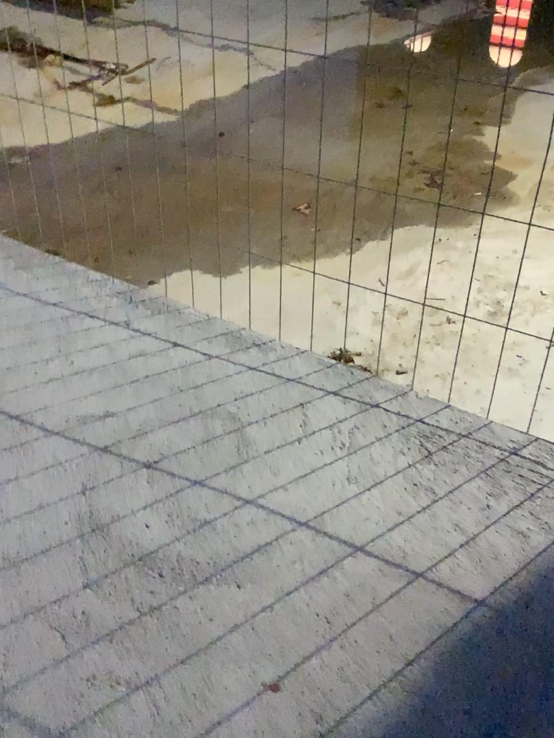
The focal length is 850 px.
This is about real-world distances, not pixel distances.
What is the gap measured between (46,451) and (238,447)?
470 millimetres

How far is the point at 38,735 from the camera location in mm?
1472

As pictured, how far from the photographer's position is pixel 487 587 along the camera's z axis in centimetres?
171

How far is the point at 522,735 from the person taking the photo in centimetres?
146

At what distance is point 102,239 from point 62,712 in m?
2.27

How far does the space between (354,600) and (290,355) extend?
2.72 feet

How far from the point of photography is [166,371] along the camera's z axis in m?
2.32

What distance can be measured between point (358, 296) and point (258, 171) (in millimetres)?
1207

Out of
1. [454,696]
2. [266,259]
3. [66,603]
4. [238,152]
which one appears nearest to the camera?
[454,696]

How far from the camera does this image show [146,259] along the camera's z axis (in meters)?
3.32

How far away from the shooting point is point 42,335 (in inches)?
97.6

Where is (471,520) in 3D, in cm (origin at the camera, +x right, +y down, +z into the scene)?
(42, 32, 186)

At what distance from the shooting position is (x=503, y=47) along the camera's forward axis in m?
1.74

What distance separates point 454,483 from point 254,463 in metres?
0.46

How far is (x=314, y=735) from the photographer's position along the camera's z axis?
1.47 m

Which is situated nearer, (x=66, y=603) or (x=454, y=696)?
(x=454, y=696)

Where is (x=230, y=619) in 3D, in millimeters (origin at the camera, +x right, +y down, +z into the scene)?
(-90, 486, 1658)

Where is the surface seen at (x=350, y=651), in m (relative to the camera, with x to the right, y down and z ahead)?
(0.14, 0.52, 1.60)

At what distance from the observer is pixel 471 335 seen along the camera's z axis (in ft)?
9.19

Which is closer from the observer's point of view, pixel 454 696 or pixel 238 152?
pixel 454 696

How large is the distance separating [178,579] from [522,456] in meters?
0.85

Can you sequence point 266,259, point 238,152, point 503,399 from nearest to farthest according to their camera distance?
1. point 503,399
2. point 266,259
3. point 238,152
